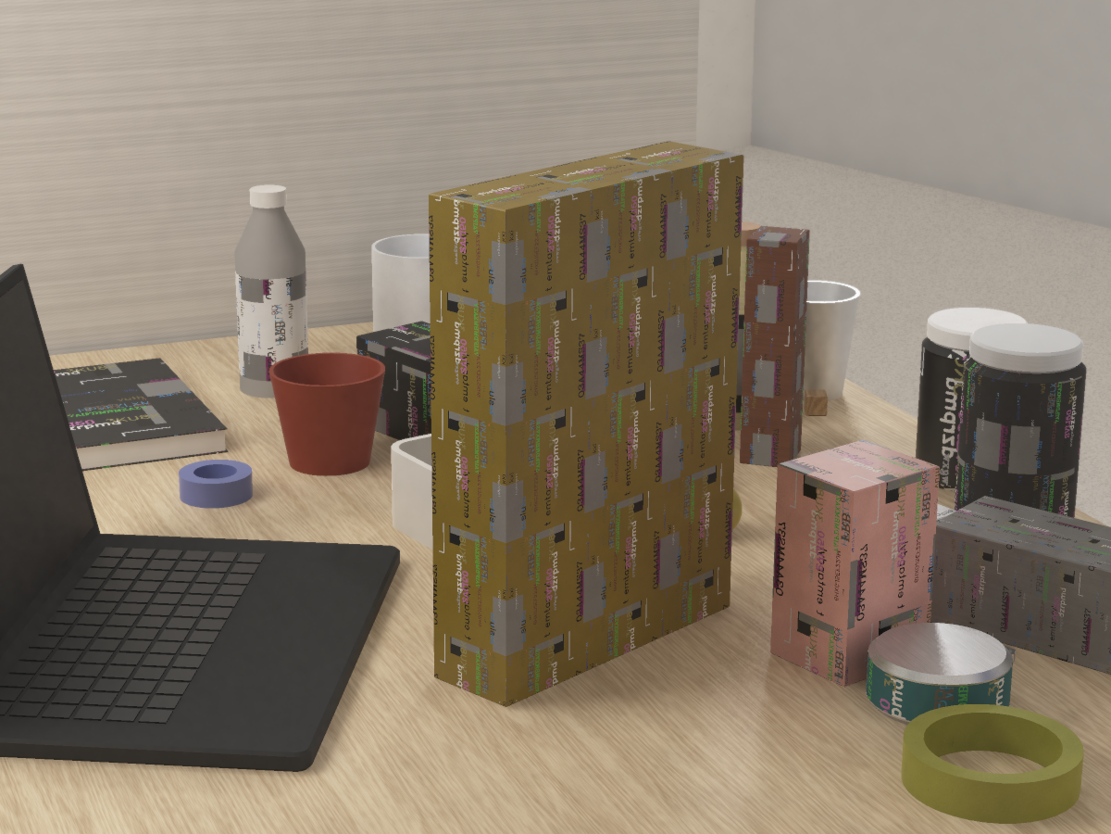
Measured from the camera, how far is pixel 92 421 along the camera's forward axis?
1818mm

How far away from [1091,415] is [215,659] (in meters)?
2.892

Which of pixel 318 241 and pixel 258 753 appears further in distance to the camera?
pixel 318 241

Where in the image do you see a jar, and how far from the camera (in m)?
(1021,417), 1.581 m

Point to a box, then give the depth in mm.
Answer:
(774, 345), 1753 mm

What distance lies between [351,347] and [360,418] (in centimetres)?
34.5

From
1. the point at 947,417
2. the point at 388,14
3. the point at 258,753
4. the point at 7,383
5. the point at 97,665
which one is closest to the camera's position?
the point at 258,753

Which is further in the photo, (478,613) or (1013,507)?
(1013,507)

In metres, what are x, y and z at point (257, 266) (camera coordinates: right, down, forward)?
(-0.246, -0.124, 1.907)

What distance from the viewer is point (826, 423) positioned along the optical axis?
188.5 cm

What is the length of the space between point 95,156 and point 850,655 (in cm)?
93.8

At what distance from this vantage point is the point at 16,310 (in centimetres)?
152.6

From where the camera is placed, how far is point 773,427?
177.3cm

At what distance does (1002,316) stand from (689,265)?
16.22 inches

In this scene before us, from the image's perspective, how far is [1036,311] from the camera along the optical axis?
4.701 metres

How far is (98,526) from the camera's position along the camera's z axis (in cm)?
165.3

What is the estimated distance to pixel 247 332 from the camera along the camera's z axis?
193.0 cm

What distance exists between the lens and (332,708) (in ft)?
4.440

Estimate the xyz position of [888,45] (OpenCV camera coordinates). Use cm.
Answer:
(83.9, -93.5, 582.8)
